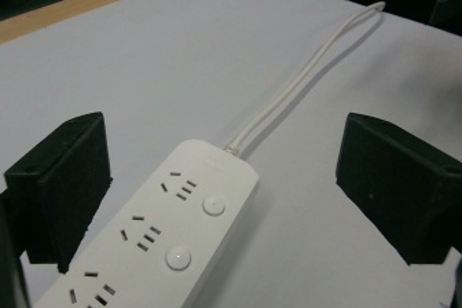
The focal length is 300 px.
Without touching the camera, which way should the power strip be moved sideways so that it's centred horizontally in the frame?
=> right
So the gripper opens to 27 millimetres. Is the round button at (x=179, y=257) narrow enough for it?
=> yes
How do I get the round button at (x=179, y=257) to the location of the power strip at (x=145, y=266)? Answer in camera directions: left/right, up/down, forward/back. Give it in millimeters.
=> left: 20, then down: 4, then back: 3
